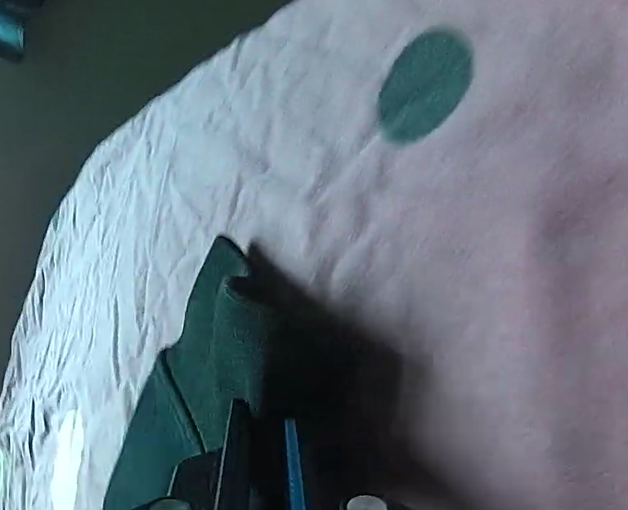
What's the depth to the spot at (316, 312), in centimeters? 16 cm
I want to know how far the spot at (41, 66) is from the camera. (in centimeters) 75 cm
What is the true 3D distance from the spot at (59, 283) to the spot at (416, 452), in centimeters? 48 cm
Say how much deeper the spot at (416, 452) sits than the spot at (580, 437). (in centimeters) 3 cm
